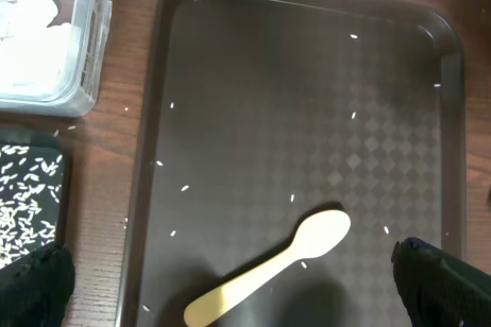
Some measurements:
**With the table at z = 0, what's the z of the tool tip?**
205 millimetres.

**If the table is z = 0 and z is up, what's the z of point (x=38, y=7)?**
18 millimetres.

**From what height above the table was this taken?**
303 millimetres.

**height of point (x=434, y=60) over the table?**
0 millimetres.

